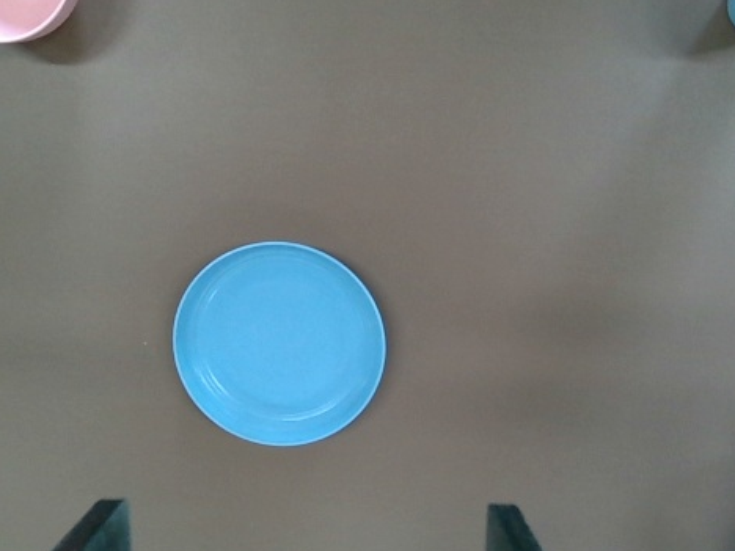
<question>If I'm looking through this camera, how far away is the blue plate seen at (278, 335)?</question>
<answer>Roughly 58 cm.</answer>
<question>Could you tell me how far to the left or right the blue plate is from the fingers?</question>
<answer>6 cm left.</answer>
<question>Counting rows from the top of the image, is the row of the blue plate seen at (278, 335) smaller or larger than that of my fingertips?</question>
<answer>Smaller.</answer>
